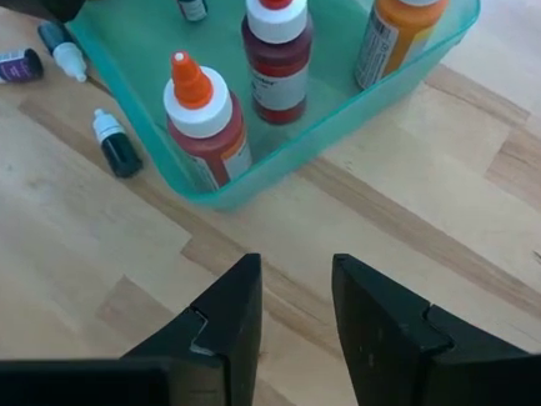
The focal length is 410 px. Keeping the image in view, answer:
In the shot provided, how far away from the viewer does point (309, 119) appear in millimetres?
267

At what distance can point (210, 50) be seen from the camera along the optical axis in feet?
0.926

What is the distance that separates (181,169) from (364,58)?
0.131 metres

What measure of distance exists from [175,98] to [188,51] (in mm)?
135

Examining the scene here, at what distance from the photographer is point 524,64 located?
0.270m

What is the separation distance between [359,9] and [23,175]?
0.255 m

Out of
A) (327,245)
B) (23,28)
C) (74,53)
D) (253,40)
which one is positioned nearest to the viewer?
(253,40)

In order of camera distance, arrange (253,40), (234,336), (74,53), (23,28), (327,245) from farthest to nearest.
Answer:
(23,28) > (74,53) > (327,245) > (253,40) > (234,336)

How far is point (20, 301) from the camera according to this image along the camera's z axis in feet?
0.800

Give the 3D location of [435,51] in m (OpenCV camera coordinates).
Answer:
(0.086, -0.079, 0.214)

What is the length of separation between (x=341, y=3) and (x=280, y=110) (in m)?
0.107

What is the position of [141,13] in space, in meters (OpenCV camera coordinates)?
(-0.093, -0.137, 0.292)

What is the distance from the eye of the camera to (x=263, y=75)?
0.210 m

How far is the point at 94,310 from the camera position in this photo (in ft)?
0.790

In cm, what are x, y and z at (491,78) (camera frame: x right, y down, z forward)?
(14.6, -8.2, 26.9)

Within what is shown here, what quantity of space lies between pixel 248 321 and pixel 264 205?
18.2cm

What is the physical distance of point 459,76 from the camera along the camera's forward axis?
0.270m

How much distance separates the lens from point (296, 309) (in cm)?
23.7

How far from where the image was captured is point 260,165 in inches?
7.75

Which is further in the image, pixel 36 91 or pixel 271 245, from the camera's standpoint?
pixel 36 91

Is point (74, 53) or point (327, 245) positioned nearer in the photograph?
point (327, 245)

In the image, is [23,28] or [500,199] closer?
[500,199]

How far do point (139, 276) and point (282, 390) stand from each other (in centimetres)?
10.7
